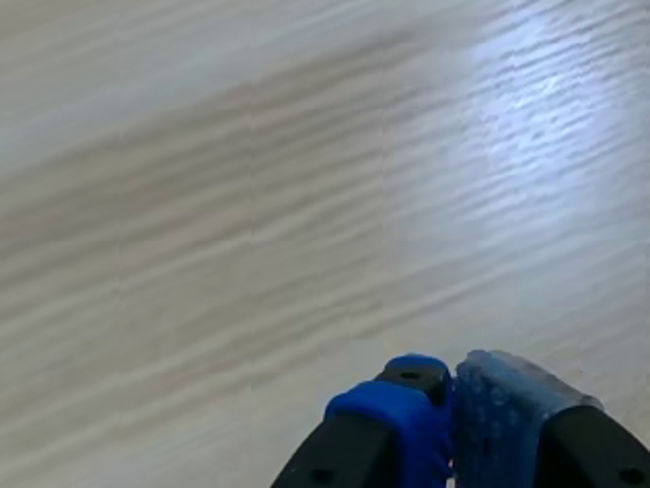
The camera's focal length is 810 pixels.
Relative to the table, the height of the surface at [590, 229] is 0.0cm.
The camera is 19.6cm above the table.
